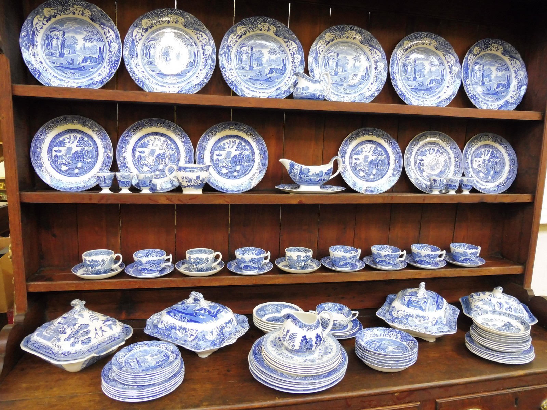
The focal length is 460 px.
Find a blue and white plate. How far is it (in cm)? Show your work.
Pixel: (169, 52)
Edges: (125, 38), (213, 66)
Size in the image = √((213 − 125)² + (66 − 38)²) = 92 px
Real size ≈ 26.2 cm
Distance from the camera = focal length × real size ÷ size in the image = 460 × 26.2 ÷ 92 = 131.0 cm
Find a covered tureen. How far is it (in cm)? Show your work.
Pixel: (76, 338)
Edges: (21, 347), (131, 328)
Size in the image = √((131 − 21)² + (347 − 328)²) = 112 px
Real size ≈ 29.0 cm
Distance from the camera = focal length × real size ÷ size in the image = 460 × 29.0 ÷ 112 = 119.1 cm
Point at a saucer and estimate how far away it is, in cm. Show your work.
Pixel: (298, 191)
Edges: (275, 186), (345, 188)
Size in the image = √((345 − 275)² + (188 − 186)²) = 70 px
Real size ≈ 20.8 cm
Distance from the camera = focal length × real size ÷ size in the image = 460 × 20.8 ÷ 70 = 136.7 cm
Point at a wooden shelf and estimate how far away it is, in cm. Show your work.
Pixel: (268, 103)
Edges: (11, 92), (540, 114)
Size in the image = √((540 − 11)² + (114 − 92)²) = 529 px
Real size ≈ 141.9 cm
Distance from the camera = focal length × real size ÷ size in the image = 460 × 141.9 ÷ 529 = 123.4 cm
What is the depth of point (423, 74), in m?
1.451
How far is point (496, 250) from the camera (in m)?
1.628
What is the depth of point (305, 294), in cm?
152.5
